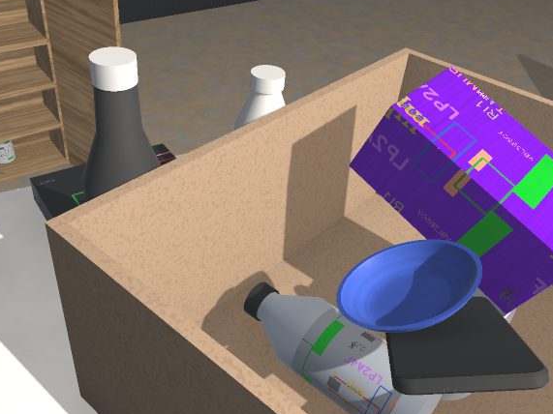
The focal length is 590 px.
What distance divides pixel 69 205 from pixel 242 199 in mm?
205

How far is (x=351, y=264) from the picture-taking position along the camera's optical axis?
0.581 metres

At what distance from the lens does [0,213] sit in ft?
1.969

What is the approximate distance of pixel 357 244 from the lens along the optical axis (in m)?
0.607

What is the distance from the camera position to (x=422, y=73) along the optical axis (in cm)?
58.0

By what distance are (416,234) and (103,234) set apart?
367 mm

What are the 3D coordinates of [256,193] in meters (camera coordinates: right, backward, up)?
(-0.017, -0.484, 0.011)

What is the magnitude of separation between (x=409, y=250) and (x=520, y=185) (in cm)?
8.5

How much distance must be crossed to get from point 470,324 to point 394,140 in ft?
0.448

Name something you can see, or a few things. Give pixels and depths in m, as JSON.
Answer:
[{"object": "bottle", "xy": [340, 362], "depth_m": 0.420}, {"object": "phone", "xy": [464, 355], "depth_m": 0.303}, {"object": "bowl", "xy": [410, 285], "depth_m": 0.390}, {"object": "box", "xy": [483, 187], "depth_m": 0.390}]

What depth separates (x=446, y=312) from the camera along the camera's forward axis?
333 mm

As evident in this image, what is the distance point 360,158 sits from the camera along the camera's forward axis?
0.444m

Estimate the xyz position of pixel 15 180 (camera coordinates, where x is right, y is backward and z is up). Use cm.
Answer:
(-86.3, -191.9, 8.8)

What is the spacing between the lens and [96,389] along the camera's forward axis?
0.406 meters

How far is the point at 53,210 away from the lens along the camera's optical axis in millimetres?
567
